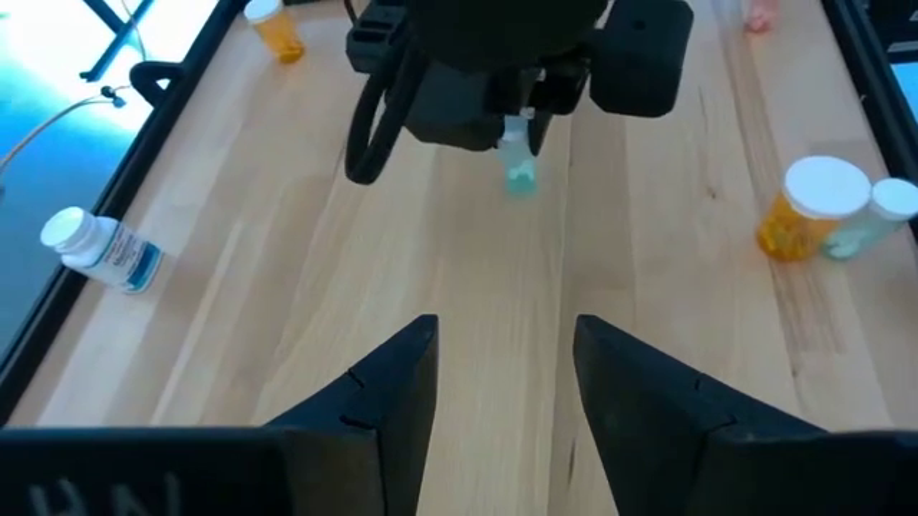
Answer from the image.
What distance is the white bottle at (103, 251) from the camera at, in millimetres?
Around 402 millimetres.
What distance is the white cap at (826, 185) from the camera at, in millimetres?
Around 285 millimetres.
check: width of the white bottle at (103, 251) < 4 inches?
yes
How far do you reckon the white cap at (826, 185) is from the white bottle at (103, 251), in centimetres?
That's roughly 55.4 centimetres.
